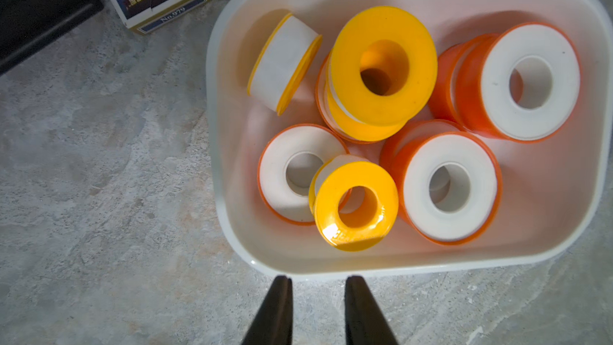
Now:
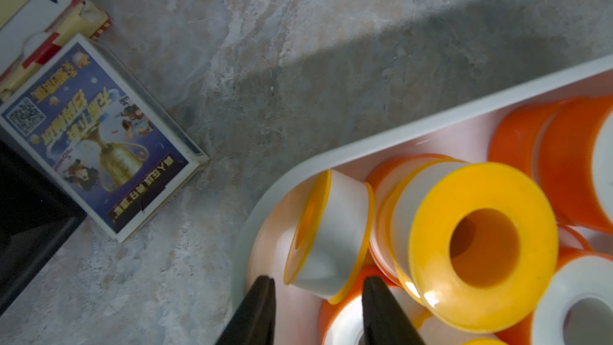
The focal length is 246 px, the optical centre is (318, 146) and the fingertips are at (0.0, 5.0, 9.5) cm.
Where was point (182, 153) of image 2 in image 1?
out of view
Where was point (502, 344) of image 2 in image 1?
[383, 170]
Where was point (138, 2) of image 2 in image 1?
out of view
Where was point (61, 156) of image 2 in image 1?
out of view
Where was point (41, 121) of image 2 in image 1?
out of view
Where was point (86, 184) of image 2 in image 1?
out of view
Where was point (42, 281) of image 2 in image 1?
[56, 49]
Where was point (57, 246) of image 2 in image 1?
[75, 23]
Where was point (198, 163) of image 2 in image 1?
out of view
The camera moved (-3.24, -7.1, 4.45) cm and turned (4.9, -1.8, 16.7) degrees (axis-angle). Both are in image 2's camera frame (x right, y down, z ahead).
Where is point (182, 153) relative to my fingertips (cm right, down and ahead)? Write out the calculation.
In image 1: out of view, so can't triangulate
Depth ≈ 13.4 cm
Right of the camera = (x − centre x) × depth / focal length = (182 − 318) × 13.4 / 246 = -7.4 cm
Down from the camera = (y − centre y) × depth / focal length = (153 − 146) × 13.4 / 246 = 0.4 cm
Offset = (right, down, depth) − fingertips = (-7.4, 0.4, 13.4) − (0.0, 5.0, 9.5) = (-7.4, -4.6, 3.9) cm
If I closed now, would that point be between the fingertips? no
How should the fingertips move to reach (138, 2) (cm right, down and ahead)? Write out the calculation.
In image 1: out of view, so can't triangulate
Depth ≈ 15.0 cm
Right of the camera ≈ -11.1 cm
Down from the camera ≈ -8.3 cm
Offset = (right, down, depth) − fingertips = (-11.1, -8.3, 15.0) − (0.0, 5.0, 9.5) = (-11.1, -13.3, 5.5) cm
If I closed now, would that point be between the fingertips? no
